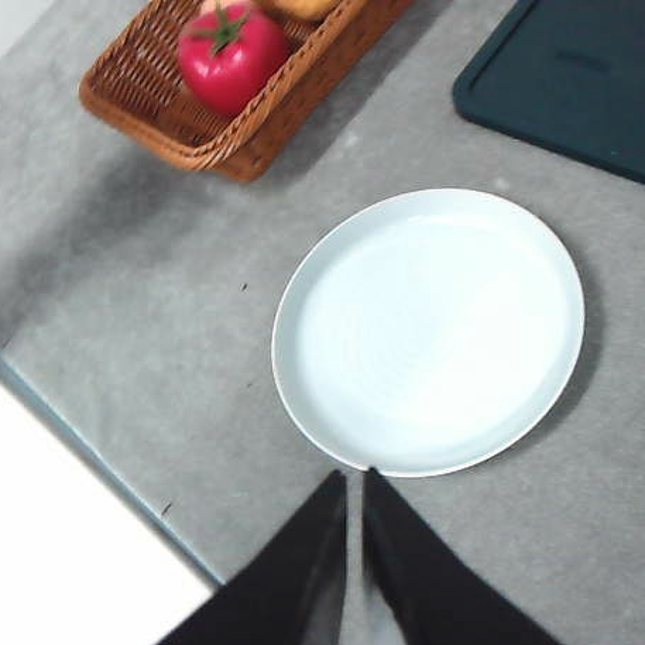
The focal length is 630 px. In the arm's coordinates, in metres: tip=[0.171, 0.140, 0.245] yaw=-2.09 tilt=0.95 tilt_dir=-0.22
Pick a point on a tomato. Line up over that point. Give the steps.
Tomato: pixel (232, 48)
Going straight down, the gripper lands at: (528, 620)
Gap right in the image ≈ -0.153 m
Gap up in the image ≈ 0.383 m
Image right, in the arm's axes = (cos(yaw), sin(yaw)) = (cos(-2.09), sin(-2.09)) = (-0.496, -0.868)
Image up, in the arm's axes = (-sin(yaw), cos(yaw)) = (0.868, -0.496)
Move = gap right × image right + gap up × image up = -0.153 × (-0.496, -0.868) + 0.383 × (0.868, -0.496) = (0.408, -0.057) m
Goal = tip + move = (0.171, 0.140) + (0.408, -0.057) = (0.579, 0.083) m
Length of the move = √(0.408² + (-0.057)²) = 0.412 m
Lined up already (within 0.02 m)? 0.412 ≥ 0.02, so no
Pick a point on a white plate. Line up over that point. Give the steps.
White plate: pixel (429, 323)
Going straight down, the gripper lands at: (528, 620)
Gap right in the image ≈ -0.035 m
Gap up in the image ≈ 0.162 m
Image right, in the arm's axes = (cos(yaw), sin(yaw)) = (cos(-2.09), sin(-2.09)) = (-0.496, -0.868)
Image up, in the arm's axes = (-sin(yaw), cos(yaw)) = (0.868, -0.496)
Move = gap right × image right + gap up × image up = -0.035 × (-0.496, -0.868) + 0.162 × (0.868, -0.496) = (0.158, -0.050) m
Goal = tip + move = (0.171, 0.140) + (0.158, -0.050) = (0.329, 0.090) m
Length of the move = √(0.158² + (-0.050)²) = 0.166 m
Lined up already (within 0.02 m)? 0.166 ≥ 0.02, so no
